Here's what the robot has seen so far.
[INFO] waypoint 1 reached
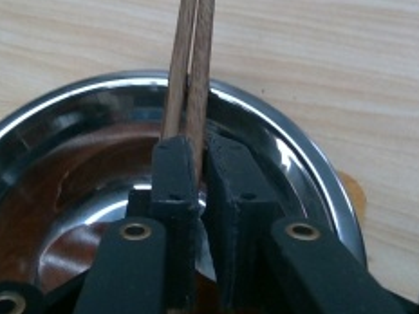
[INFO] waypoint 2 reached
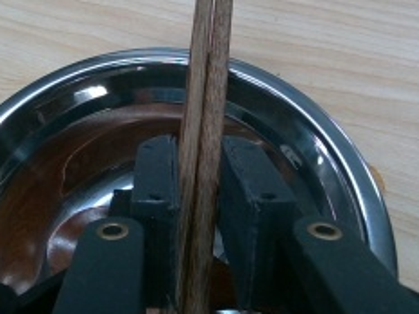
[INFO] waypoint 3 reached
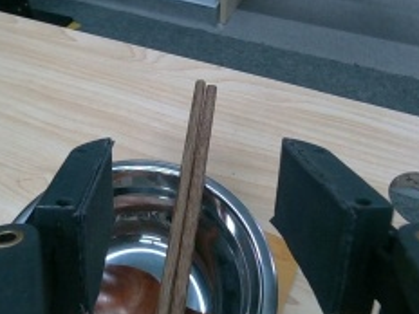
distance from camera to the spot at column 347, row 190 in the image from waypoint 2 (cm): 11.9
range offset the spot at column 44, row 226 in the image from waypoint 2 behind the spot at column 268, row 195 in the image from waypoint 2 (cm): 5.5
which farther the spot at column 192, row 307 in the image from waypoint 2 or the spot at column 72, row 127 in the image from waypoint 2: spot at column 72, row 127 in the image from waypoint 2
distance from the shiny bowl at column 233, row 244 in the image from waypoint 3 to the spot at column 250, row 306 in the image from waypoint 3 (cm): 3.2
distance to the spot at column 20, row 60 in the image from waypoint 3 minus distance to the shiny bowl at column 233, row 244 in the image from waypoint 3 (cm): 16.2
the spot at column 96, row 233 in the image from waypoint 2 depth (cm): 6.8
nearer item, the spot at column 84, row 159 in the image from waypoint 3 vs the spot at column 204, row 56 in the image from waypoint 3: spot at column 84, row 159 in the image from waypoint 3
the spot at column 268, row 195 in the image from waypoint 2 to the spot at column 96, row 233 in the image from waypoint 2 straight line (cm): 3.4
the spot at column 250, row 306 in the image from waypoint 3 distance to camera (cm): 18.3
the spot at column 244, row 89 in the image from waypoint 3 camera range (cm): 34.8
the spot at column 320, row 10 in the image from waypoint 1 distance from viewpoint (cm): 25.0
